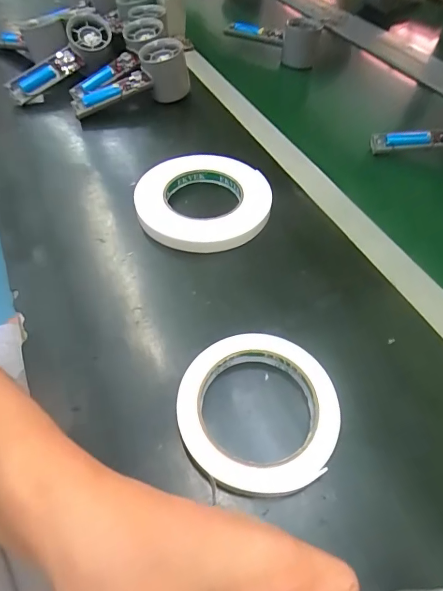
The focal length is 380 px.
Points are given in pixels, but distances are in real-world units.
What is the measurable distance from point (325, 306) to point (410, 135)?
273 mm

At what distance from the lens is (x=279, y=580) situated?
0.153m

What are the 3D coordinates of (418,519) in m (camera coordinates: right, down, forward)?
(0.122, 0.140, 0.238)

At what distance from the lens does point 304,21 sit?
57.0cm

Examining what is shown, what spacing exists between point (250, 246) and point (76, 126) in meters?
0.291

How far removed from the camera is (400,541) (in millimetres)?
232

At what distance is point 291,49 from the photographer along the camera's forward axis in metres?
0.603

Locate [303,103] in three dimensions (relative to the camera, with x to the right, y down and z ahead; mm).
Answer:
(138, -322, 642)

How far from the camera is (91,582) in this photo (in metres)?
0.134

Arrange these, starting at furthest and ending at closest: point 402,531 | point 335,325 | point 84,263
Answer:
point 84,263, point 335,325, point 402,531

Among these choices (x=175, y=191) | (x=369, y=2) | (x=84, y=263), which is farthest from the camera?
(x=369, y=2)

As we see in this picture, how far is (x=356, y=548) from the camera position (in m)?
0.227

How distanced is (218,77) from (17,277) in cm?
35.8

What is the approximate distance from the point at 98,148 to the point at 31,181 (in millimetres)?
90

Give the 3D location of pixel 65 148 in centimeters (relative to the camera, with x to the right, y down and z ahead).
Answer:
(-19.4, -18.3, 47.5)

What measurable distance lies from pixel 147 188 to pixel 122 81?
8.41 inches

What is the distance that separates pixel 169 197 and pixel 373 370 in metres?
0.258

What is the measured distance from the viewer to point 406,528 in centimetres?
23.6

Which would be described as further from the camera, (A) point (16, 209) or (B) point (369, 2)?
(B) point (369, 2)

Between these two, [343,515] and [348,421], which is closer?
[343,515]

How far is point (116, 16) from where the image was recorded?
1.995ft

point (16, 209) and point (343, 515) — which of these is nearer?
point (343, 515)

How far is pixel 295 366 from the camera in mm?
275
